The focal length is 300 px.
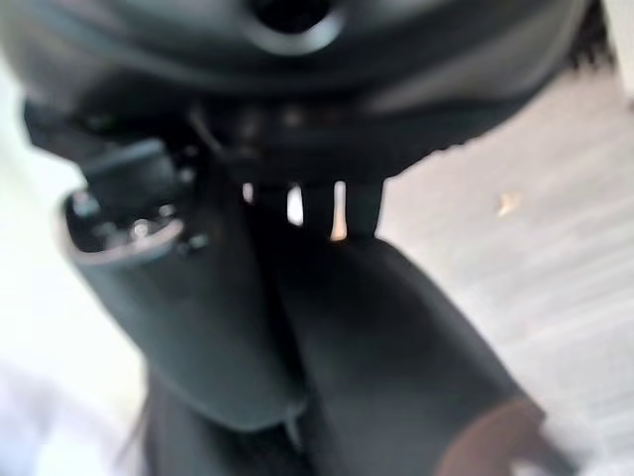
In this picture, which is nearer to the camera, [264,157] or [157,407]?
[264,157]

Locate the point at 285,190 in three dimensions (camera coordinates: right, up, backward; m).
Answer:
(-0.011, 0.020, -0.103)

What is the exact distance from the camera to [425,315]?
0.085m

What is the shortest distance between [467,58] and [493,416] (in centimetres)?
7.5

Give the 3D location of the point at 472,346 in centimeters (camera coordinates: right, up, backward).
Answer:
(4.2, -2.6, -8.0)

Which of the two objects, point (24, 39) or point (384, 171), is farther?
point (384, 171)

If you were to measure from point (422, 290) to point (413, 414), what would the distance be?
34mm

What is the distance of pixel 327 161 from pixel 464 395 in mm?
65

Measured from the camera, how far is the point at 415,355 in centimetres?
7.8

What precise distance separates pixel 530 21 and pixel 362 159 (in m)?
0.036

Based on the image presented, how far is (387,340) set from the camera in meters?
0.081

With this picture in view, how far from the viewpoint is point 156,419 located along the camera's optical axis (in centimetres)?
9.1

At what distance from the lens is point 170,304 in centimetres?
6.7

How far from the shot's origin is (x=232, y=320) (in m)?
0.075

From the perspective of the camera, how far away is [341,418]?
7.8 cm

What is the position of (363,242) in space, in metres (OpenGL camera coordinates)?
(0.016, 0.002, -0.102)

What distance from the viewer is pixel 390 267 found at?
94mm

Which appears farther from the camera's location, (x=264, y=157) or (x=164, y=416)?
(x=164, y=416)

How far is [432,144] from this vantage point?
0.216ft

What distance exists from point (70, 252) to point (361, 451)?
8.0 cm
